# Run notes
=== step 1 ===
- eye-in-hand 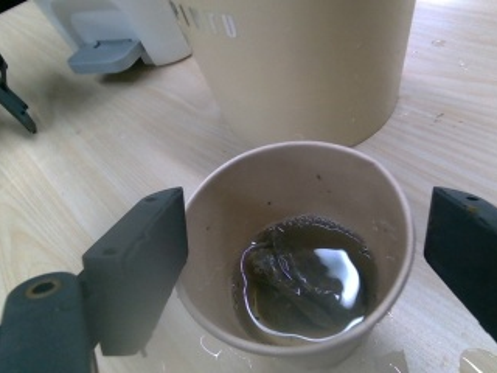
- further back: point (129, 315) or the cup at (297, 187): the cup at (297, 187)
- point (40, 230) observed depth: 24.6 cm
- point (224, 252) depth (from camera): 13.9 cm
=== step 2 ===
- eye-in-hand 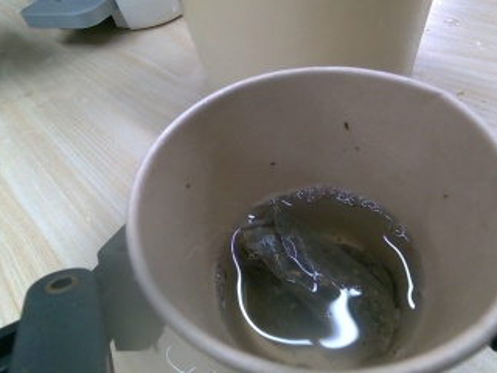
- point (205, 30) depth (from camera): 17.5 cm
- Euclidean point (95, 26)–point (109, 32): 2.0 cm
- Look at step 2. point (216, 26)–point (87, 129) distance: 11.0 cm
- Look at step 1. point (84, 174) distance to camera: 27.1 cm
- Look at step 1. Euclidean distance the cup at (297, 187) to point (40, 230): 19.8 cm
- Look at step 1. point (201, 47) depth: 19.5 cm
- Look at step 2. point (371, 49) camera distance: 15.7 cm
